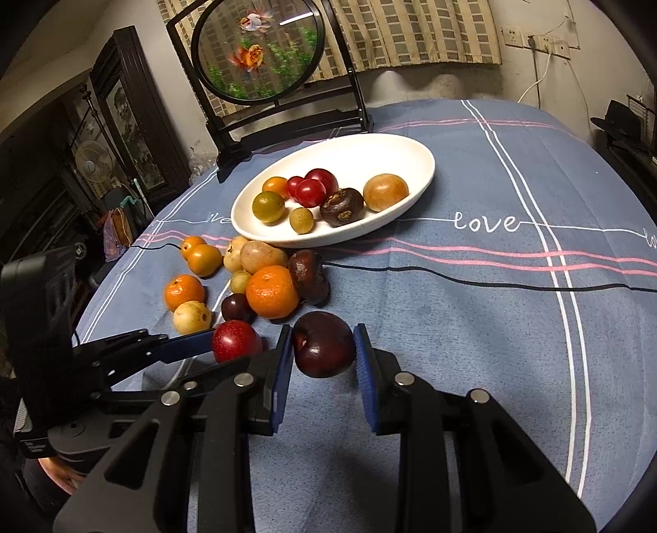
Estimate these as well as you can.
I'm trying to figure out how much farther back the spot at column 161, row 172 is than the spot at column 528, row 211. Any idea? 115.2 cm
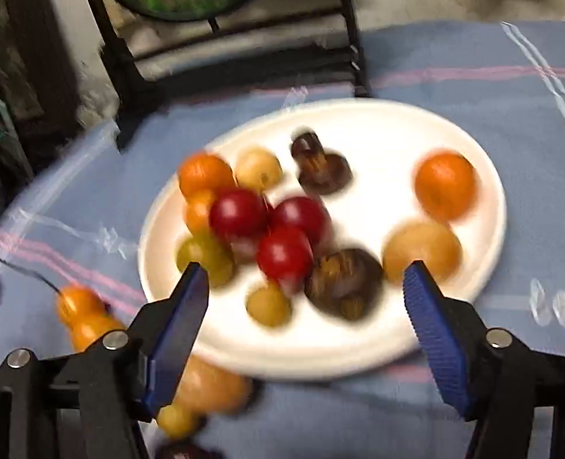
I'm trying to figure out how much farther back the spot at column 170, row 152 is than the spot at column 354, row 222. Any idea? 14.5 cm
